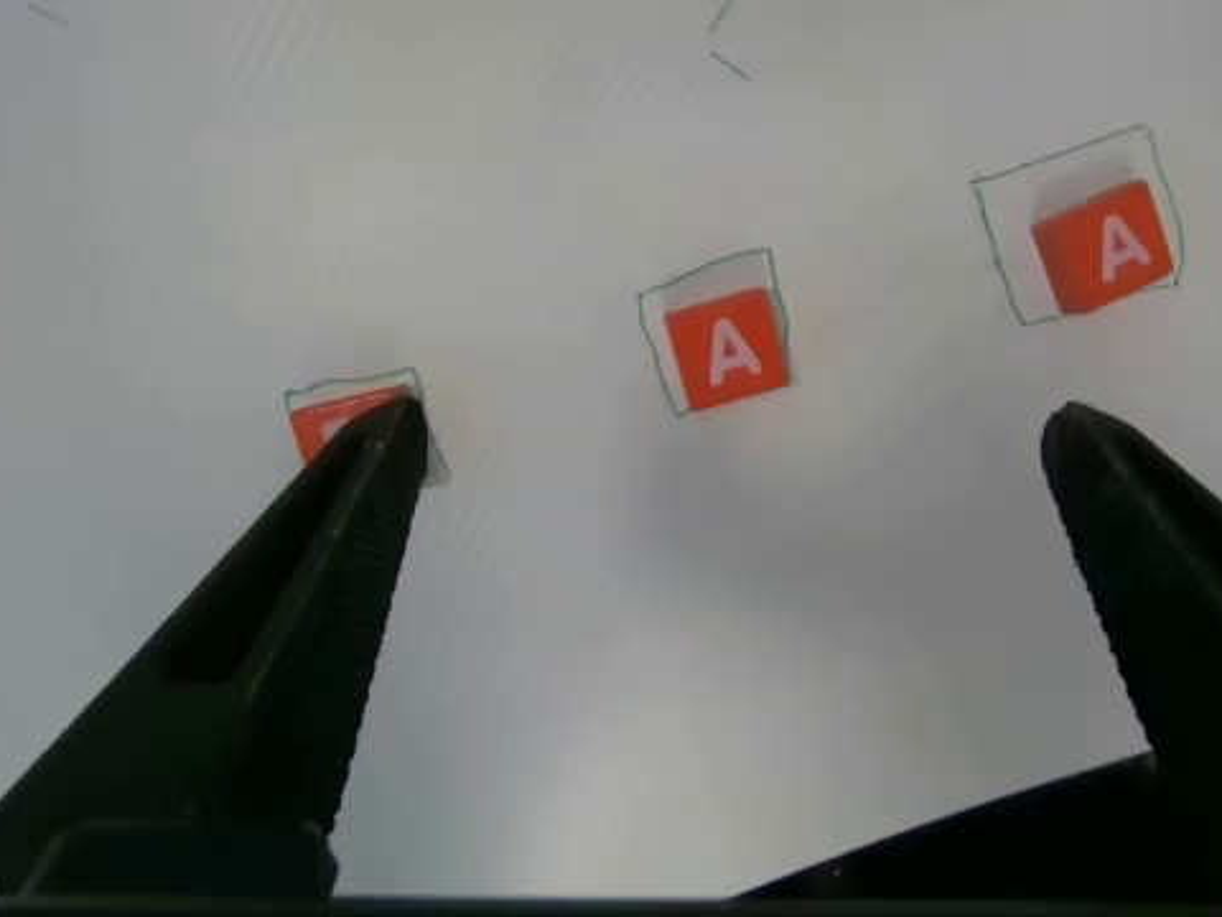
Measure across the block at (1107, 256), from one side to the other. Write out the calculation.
Physical size ≈ 2.9 cm
Opposite edges: (1086, 203), (1123, 295)
Apparent size = √((1123 - 1086)² + (295 - 203)²) = 99 px
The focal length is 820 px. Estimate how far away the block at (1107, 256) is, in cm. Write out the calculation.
Distance = focal length × physical size / apparent size = 820 × 2.9 / 99 = 24.0 cm
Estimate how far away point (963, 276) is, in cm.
25.0
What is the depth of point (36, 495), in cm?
24.3
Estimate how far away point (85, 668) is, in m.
0.25
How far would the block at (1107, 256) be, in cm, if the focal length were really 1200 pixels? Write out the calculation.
Distance = focal length × physical size / apparent size = 1200 × 2.9 / 99 = 35.2 cm
